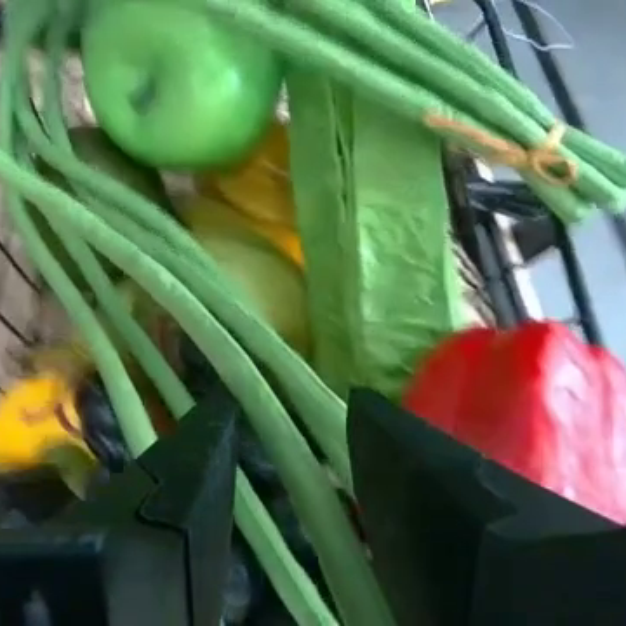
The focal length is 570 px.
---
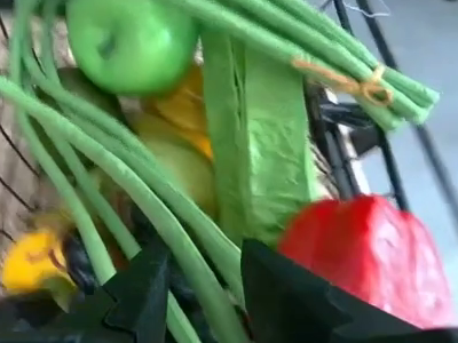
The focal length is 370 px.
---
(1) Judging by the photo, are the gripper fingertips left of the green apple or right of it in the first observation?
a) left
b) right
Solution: b
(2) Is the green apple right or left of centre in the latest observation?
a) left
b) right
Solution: a
